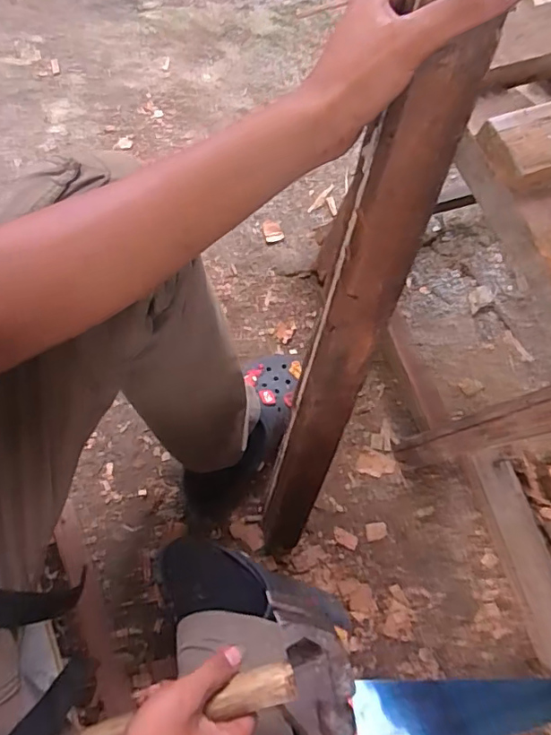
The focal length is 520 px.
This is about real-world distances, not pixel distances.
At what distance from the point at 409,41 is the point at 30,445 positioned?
35.9cm

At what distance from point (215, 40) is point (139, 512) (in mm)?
882

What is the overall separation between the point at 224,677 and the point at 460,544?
1.478 feet

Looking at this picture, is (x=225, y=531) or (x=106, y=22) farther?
(x=106, y=22)

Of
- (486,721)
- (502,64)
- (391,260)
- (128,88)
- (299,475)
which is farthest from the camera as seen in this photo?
(128,88)

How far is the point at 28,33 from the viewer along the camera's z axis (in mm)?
889

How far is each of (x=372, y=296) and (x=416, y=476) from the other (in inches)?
18.09

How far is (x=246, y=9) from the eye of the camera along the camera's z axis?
101.6 cm

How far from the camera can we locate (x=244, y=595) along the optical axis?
2.067ft

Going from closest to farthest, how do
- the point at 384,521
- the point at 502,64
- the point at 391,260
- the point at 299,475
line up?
the point at 391,260 → the point at 502,64 → the point at 299,475 → the point at 384,521

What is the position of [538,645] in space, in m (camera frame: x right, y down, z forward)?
(0.313, 0.339, 0.768)

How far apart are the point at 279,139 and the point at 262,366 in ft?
1.640

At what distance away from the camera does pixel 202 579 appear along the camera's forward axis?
62.6 cm

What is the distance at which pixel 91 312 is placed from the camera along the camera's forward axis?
1.001ft

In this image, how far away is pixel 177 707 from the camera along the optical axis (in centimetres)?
40.8

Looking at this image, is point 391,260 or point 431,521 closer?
point 391,260

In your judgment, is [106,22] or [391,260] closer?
[391,260]

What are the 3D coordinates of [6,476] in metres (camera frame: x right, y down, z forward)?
(-0.204, 0.079, 0.372)

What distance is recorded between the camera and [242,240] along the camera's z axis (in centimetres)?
85.7

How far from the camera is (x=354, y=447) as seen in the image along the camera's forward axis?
2.674 feet

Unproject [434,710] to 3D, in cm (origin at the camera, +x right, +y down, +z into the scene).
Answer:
(17.0, 39.1, 70.0)

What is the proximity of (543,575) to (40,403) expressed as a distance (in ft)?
2.249

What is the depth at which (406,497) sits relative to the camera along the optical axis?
0.805 metres
